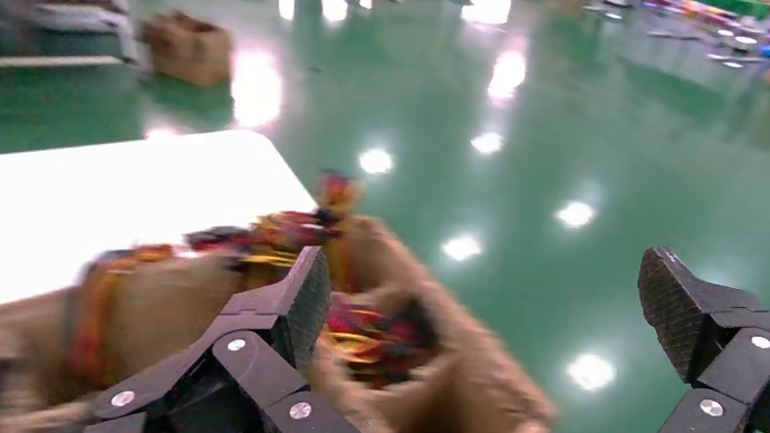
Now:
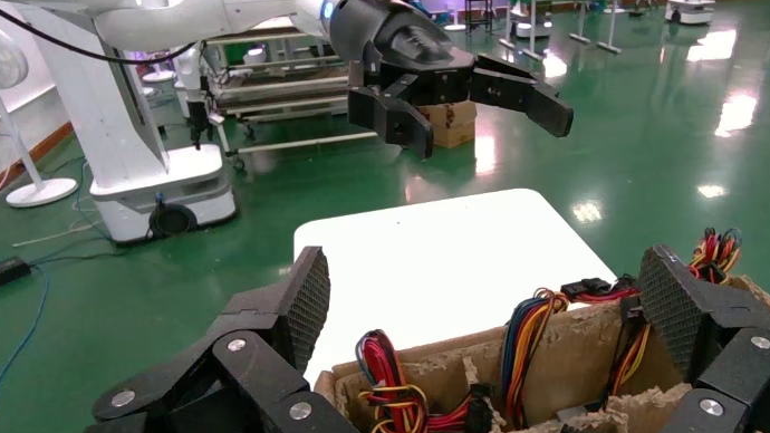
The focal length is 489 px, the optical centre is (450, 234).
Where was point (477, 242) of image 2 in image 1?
[174, 190]
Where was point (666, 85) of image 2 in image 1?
[444, 41]
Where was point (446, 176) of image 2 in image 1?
[195, 117]
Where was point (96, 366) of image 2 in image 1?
out of view
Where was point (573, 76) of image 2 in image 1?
[352, 20]
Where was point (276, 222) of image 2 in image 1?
out of view
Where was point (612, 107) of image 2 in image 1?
[385, 56]
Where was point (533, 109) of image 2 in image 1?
moved
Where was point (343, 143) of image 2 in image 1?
[54, 68]
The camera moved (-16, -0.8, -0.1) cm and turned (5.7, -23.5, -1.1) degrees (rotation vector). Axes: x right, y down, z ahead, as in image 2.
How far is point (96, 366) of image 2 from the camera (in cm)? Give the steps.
Same point in image 1: out of view, so can't triangulate
Estimated depth: about 162.2 cm
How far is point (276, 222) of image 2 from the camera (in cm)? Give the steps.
Same point in image 1: out of view, so can't triangulate
Estimated depth: about 239.9 cm
